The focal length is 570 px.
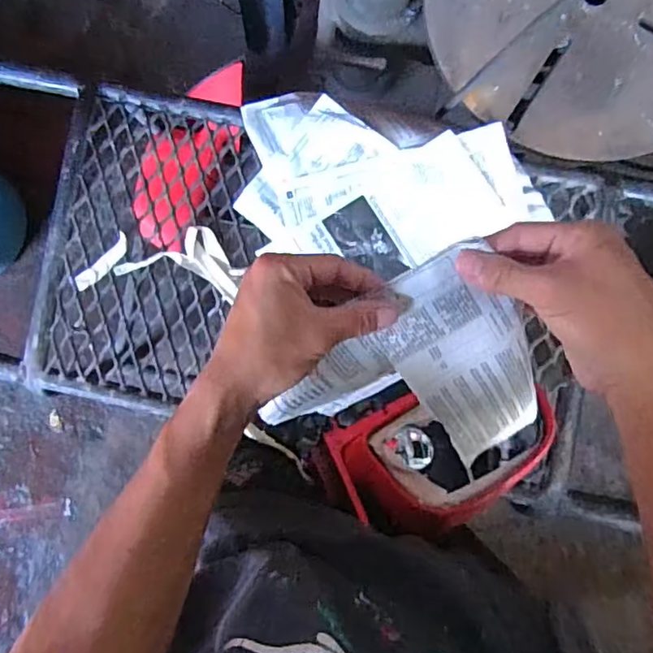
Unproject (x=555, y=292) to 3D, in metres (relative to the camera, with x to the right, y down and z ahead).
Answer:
(0.114, -0.020, 0.304)

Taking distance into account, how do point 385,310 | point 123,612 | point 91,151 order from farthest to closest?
1. point 91,151
2. point 385,310
3. point 123,612

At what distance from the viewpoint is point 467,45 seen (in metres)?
0.688

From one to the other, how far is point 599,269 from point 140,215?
552 mm

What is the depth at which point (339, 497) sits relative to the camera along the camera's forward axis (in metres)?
0.605

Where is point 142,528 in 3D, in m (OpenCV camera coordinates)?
(-0.094, 0.100, 0.293)

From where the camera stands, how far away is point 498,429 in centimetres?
42.6

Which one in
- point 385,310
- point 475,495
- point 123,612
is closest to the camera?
point 123,612

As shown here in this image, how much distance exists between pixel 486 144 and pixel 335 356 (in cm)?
43.8

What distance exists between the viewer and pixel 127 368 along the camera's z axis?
0.710 m

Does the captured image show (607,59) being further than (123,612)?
Yes

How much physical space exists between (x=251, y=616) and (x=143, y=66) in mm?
1256

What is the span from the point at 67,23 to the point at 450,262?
1309 mm

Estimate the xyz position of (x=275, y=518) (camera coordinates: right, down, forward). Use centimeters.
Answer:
(-4.3, 14.9, 47.3)

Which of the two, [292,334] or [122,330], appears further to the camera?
[122,330]

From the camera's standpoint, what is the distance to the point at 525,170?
0.700 metres

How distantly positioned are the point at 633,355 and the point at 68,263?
0.618 meters

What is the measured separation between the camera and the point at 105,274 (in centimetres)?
68.5

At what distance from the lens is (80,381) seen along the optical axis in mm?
705

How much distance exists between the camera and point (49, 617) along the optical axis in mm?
278

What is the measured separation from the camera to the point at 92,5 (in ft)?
3.948

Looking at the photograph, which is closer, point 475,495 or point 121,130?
point 475,495

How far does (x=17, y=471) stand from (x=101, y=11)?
42.71 inches
